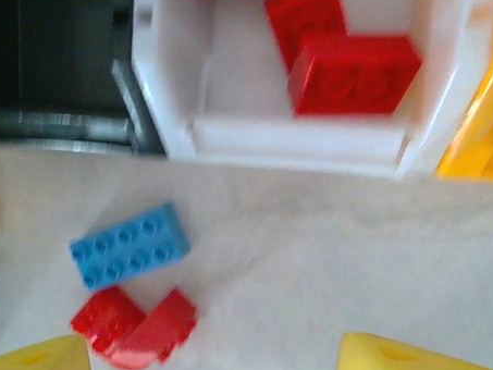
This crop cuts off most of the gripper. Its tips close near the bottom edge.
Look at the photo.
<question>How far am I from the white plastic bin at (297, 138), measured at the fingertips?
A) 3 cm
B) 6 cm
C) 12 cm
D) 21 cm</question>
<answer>C) 12 cm</answer>
